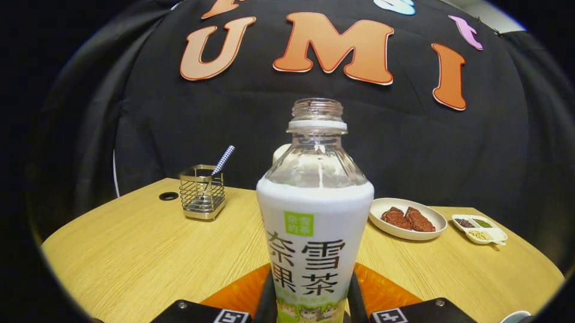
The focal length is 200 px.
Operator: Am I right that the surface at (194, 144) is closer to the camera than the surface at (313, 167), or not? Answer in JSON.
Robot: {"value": false}
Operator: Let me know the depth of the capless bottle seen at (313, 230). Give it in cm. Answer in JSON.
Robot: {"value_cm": 7.4}
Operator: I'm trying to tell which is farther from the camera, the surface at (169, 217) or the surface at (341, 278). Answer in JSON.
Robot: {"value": "surface at (169, 217)"}
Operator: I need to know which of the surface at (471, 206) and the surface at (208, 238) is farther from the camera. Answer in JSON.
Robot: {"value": "surface at (471, 206)"}
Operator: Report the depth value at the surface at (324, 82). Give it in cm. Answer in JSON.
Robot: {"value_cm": 49.3}
